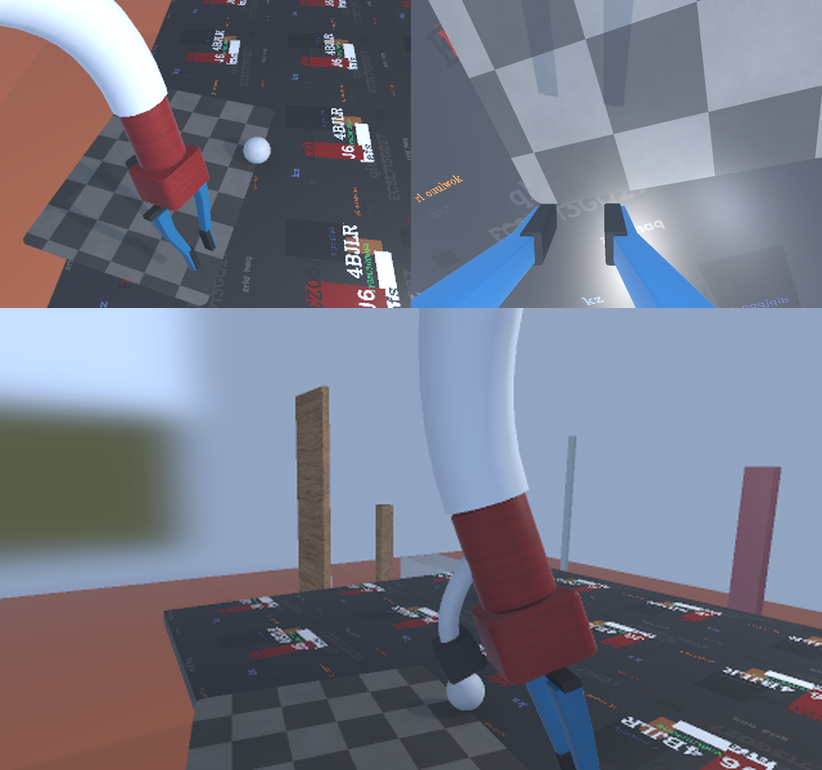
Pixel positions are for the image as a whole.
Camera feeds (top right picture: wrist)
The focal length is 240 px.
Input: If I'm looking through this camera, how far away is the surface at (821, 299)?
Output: 20.0cm
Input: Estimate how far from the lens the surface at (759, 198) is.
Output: 15.8cm
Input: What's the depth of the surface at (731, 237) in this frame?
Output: 17.5cm
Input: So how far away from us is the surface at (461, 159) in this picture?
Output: 15.5cm
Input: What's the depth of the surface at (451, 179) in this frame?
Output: 16.3cm
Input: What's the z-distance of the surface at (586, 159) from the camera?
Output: 14.9cm
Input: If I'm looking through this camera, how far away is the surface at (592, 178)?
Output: 15.5cm
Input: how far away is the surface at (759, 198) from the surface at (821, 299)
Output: 11.6cm
